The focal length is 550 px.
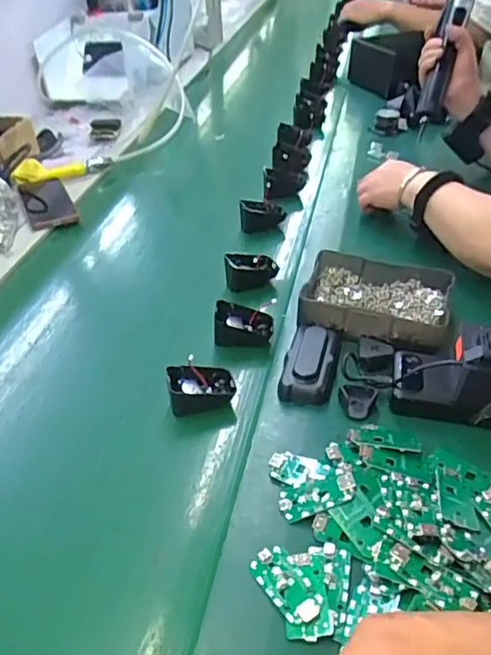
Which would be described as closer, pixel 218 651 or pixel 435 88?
pixel 218 651

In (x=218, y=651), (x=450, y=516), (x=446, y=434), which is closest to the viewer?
(x=218, y=651)

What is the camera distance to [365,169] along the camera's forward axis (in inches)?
41.35

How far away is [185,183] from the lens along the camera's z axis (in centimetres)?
143.3

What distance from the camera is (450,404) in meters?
0.52

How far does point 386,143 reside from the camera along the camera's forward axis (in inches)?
44.68

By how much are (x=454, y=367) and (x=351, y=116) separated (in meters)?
0.89

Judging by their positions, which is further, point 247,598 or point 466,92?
point 466,92

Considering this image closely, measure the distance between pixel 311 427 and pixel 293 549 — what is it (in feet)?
0.43

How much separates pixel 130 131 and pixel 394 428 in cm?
94.4

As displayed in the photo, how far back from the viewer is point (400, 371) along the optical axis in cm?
56.4

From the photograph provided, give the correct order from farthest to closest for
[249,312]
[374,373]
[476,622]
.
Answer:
[249,312] > [374,373] > [476,622]

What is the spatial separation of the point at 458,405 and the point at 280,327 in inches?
9.22

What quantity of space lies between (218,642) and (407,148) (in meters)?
0.98

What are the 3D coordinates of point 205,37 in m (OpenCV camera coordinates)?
(-0.128, -0.899, 1.868)

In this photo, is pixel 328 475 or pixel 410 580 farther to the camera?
pixel 328 475

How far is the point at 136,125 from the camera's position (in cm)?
122.1

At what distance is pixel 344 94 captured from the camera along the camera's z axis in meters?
1.31

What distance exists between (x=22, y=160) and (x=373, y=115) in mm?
698

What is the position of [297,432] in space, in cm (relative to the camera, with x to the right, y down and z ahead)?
(5.0, 10.1, 51.4)

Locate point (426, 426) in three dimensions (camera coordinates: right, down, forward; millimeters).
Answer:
(175, 98, 532)

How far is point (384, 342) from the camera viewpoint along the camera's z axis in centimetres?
60.3

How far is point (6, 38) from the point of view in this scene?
1.32 metres
